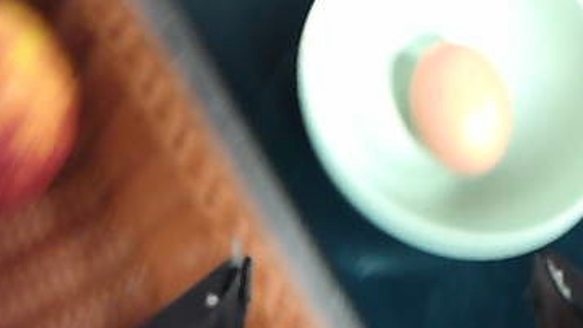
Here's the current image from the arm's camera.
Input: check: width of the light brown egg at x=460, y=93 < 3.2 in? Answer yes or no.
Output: yes
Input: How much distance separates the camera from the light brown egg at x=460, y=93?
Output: ~13.8 in
